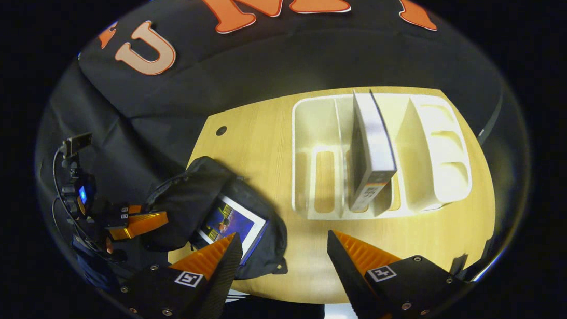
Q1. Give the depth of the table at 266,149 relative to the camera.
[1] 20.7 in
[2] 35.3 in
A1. 1

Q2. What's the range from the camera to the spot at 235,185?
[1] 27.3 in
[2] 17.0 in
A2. 2

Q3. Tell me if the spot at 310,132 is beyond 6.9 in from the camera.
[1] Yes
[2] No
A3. 1

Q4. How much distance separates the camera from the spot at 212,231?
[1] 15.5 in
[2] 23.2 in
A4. 1

